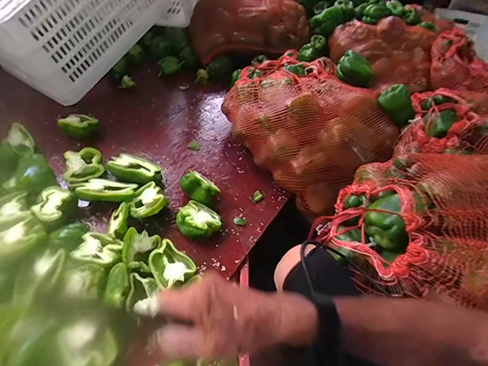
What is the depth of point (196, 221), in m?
0.670
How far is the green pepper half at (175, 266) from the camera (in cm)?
62.1
